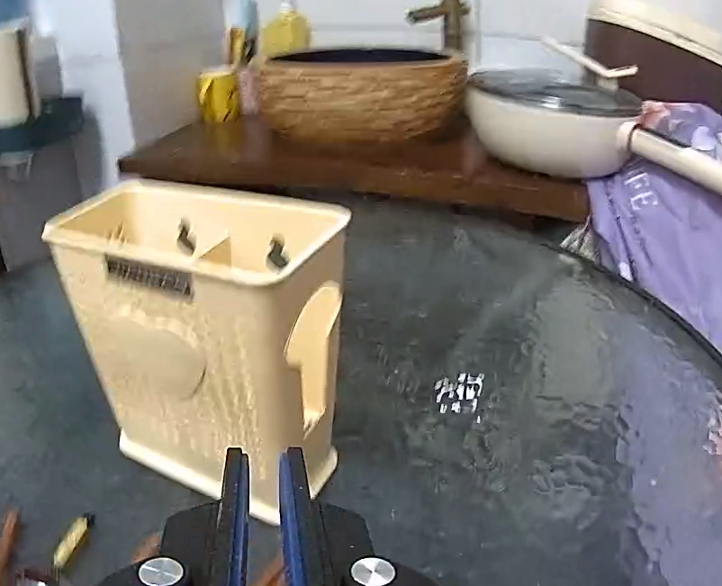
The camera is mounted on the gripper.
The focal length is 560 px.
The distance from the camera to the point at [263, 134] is 1003 mm.
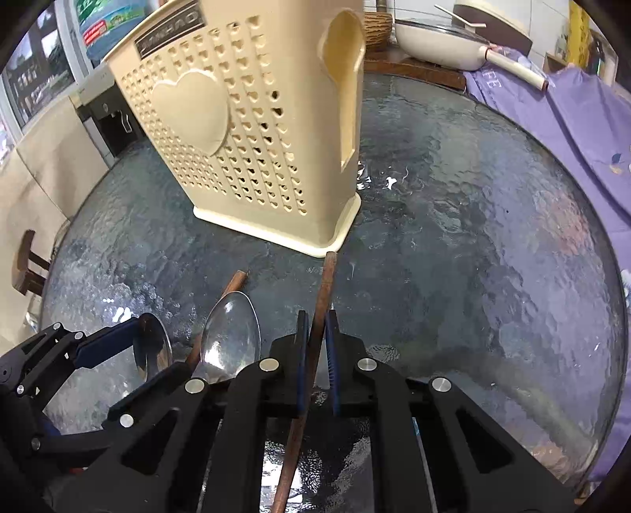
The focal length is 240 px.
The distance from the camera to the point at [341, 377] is 74 mm.
